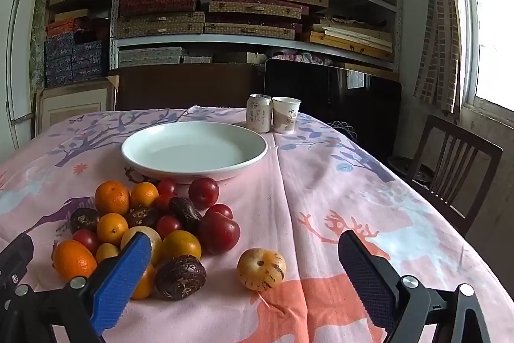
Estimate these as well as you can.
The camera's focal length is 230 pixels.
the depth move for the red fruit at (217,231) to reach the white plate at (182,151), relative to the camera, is farther
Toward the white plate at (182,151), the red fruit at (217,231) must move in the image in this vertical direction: up.
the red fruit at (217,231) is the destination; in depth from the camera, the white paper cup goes closer
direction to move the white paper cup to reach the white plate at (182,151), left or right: left
